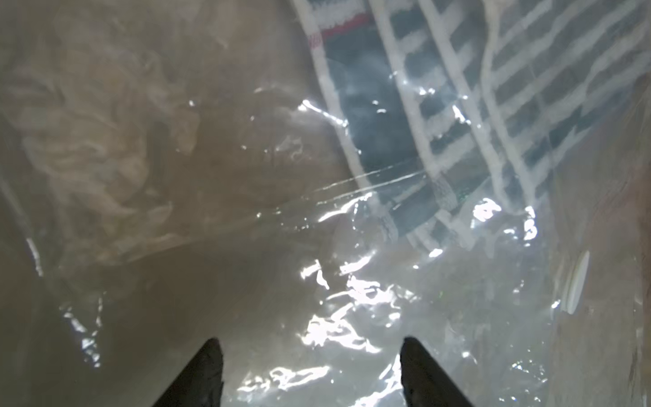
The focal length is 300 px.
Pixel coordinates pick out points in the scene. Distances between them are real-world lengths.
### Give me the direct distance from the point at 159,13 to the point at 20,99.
The distance of the point at 159,13 from the point at 20,99 is about 4.6 cm.

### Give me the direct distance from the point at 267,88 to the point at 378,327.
The distance of the point at 267,88 from the point at 378,327 is about 11.5 cm.

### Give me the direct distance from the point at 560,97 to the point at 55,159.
The distance of the point at 560,97 from the point at 55,159 is about 20.6 cm.

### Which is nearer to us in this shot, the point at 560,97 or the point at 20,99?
Weighing the point at 560,97 against the point at 20,99 for camera distance, the nearer is the point at 20,99.

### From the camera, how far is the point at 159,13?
In this image, the depth of the point at 159,13 is roughly 9.4 cm.

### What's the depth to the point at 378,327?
In this image, the depth of the point at 378,327 is roughly 15.2 cm.

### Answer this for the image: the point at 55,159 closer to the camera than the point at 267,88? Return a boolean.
true

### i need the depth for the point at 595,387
The range from the camera to the point at 595,387 is 29.8 cm.

